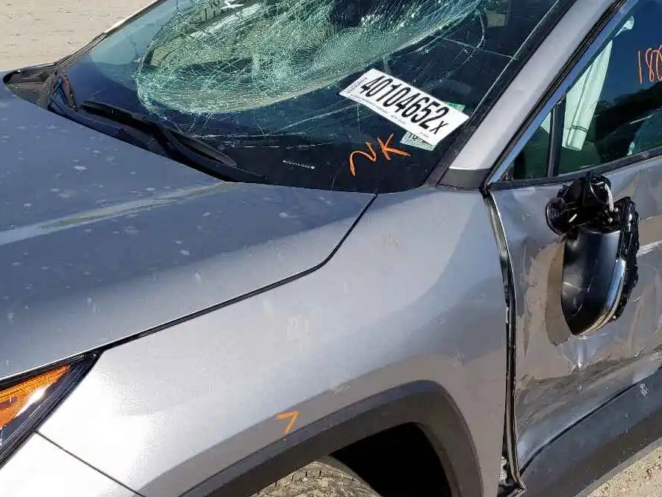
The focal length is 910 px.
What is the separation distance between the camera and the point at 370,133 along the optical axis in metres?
2.19

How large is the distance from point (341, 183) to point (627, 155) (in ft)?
2.66

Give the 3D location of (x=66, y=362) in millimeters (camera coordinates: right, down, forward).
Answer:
(-419, 181, 1491)

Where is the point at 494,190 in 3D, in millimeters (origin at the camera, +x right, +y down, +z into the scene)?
(364, -128, 2011)

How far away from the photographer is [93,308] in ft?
5.11

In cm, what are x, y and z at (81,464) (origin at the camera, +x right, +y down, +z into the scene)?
(-38, 33, 145)

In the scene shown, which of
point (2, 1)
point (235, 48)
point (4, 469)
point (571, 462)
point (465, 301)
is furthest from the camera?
point (2, 1)

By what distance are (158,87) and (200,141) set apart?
1.47 feet

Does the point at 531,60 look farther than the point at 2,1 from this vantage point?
No

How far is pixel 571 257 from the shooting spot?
6.80 ft

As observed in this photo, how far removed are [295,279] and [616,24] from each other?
1.20 meters

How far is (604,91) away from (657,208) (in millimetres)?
336

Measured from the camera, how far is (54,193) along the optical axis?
2.02 meters

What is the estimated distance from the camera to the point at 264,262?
171cm

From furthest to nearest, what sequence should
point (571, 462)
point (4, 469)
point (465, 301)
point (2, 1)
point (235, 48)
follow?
point (2, 1), point (235, 48), point (571, 462), point (465, 301), point (4, 469)

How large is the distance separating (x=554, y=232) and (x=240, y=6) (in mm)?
1433

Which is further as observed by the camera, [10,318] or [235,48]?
[235,48]

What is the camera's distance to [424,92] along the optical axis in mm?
2255

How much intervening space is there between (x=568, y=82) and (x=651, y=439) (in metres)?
1.05

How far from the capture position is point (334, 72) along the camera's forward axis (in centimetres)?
244

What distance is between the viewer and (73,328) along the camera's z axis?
59.9 inches

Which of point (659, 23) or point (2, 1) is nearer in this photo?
point (659, 23)

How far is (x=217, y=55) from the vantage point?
9.08ft
